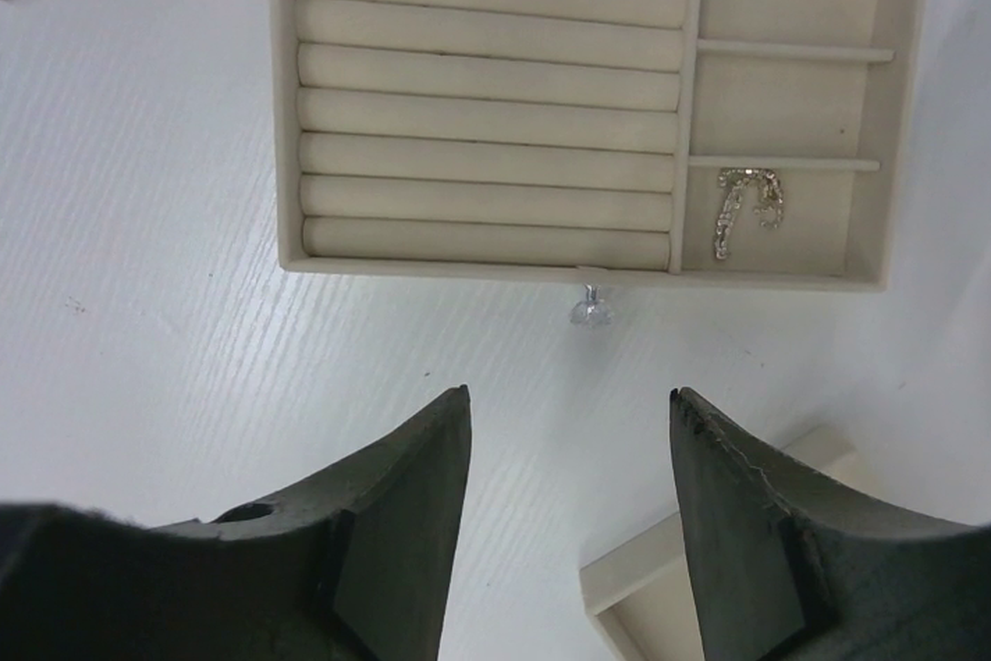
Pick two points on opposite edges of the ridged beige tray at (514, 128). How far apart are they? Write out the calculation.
Physical span ≈ 22.9 cm
Edges: (277, 142), (901, 142)
Span in the image = 901 - 277 = 624 px
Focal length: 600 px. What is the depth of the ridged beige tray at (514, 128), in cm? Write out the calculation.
Depth = focal length × physical span / span in the image = 600 × 22.9 / 624 = 22.0 cm
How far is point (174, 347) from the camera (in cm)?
23.7
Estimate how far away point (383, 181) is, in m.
0.220
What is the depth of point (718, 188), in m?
0.245
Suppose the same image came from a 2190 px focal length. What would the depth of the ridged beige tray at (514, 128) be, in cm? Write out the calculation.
Depth = focal length × physical span / span in the image = 2190 × 22.9 / 624 = 80.4 cm
